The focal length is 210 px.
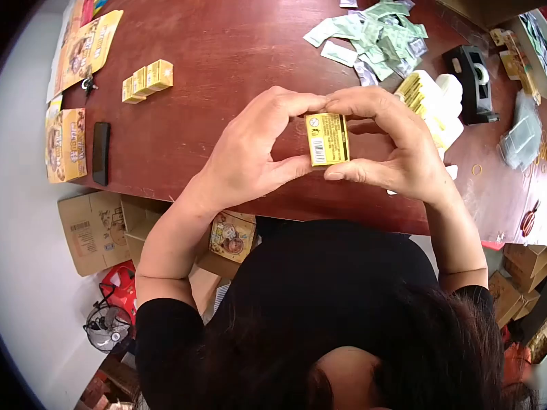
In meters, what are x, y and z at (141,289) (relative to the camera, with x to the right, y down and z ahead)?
(-0.197, 0.121, 0.246)

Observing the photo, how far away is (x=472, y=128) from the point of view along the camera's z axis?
24.3 centimetres

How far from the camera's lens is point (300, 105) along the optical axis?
0.15 meters

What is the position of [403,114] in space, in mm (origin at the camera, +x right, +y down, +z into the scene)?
(101, -73, 132)

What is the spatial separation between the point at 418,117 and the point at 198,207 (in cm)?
22.9

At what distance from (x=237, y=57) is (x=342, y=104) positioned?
264 mm

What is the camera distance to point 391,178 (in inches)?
6.56

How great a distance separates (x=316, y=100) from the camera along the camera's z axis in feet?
0.51

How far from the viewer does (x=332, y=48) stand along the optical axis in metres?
0.27

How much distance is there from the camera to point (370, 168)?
0.553 ft

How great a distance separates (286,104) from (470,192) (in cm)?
41.4

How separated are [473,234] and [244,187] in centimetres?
30.5

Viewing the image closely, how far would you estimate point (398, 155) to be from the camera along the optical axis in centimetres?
15.3

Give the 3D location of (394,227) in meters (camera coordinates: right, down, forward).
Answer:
(0.196, 0.037, 0.301)

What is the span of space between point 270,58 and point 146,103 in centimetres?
27.5

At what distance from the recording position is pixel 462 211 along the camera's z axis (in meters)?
0.18

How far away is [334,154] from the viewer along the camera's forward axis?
0.18m

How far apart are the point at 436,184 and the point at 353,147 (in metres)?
0.19
